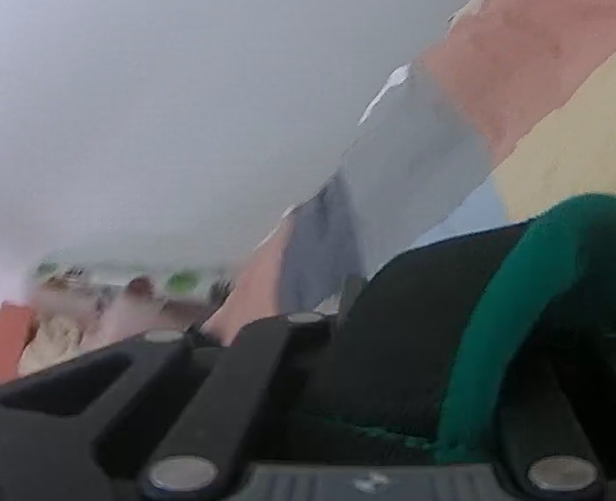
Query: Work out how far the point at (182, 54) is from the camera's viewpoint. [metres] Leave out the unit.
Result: 1.66
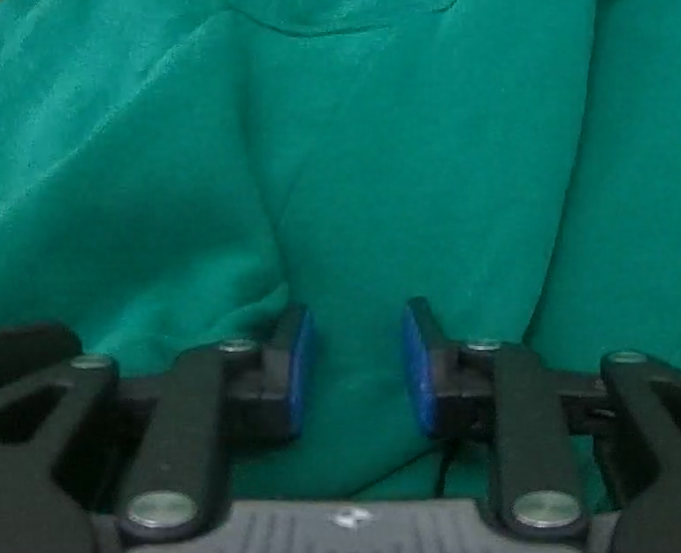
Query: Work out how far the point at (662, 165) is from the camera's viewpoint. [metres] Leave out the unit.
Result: 0.18
